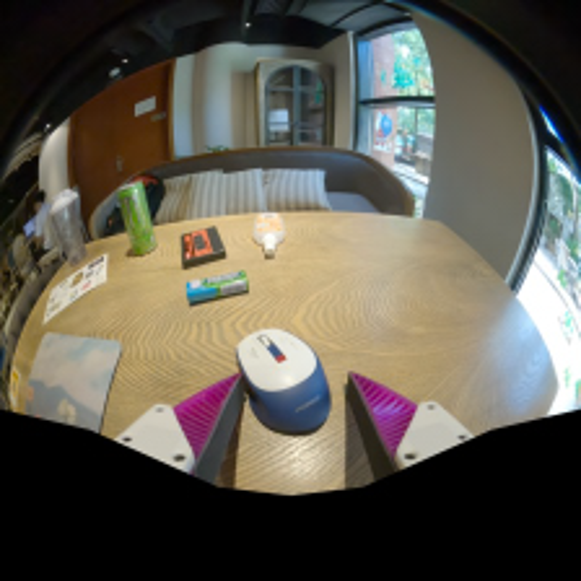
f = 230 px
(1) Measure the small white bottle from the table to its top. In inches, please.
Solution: about 1.0 inches
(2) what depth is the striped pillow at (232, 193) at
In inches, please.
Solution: about 42.5 inches
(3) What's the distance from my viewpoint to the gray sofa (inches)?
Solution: about 49.9 inches
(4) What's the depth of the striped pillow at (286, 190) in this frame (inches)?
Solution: about 42.6 inches
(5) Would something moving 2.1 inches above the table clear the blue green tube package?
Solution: yes
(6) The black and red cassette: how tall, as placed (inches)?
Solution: about 0.7 inches
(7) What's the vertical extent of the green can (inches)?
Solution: about 5.5 inches
